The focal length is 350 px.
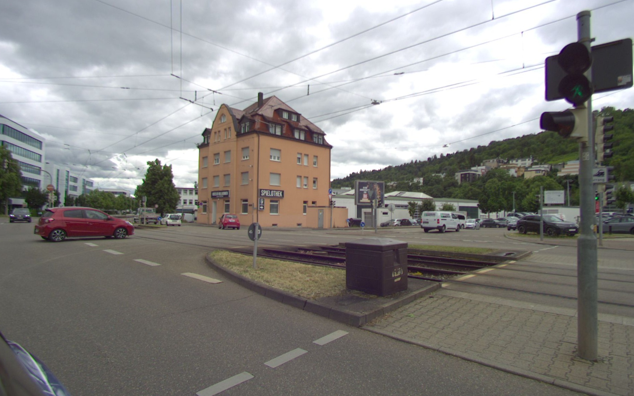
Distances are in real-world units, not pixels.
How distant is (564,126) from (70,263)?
11255mm

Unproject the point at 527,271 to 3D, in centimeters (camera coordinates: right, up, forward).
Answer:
(535, -182, 887)

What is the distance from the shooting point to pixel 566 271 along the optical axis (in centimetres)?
901

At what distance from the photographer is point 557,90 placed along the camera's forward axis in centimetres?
382

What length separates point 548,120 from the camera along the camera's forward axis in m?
3.47

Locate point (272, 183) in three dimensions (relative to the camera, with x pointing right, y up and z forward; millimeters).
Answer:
(-5912, 1821, 45447)

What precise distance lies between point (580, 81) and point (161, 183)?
80218 millimetres

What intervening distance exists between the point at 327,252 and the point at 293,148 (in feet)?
118

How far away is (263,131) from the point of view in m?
44.6

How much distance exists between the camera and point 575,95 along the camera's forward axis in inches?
145

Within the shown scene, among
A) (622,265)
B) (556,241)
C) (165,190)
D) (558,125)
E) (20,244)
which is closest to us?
(558,125)

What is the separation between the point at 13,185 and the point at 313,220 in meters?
70.2

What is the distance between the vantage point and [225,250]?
1245 cm

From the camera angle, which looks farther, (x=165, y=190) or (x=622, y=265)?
(x=165, y=190)

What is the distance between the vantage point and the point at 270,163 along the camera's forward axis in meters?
45.1

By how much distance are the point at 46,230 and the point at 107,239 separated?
2.35 m

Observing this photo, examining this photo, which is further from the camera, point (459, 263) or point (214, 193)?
point (214, 193)

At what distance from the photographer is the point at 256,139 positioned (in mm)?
43653

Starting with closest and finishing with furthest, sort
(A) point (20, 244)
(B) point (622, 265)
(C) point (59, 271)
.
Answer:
1. (C) point (59, 271)
2. (B) point (622, 265)
3. (A) point (20, 244)

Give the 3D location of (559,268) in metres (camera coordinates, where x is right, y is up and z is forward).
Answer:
(6.72, -1.89, 9.66)

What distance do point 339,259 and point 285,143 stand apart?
1416 inches

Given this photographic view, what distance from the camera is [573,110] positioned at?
326 centimetres

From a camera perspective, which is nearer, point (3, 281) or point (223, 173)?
point (3, 281)
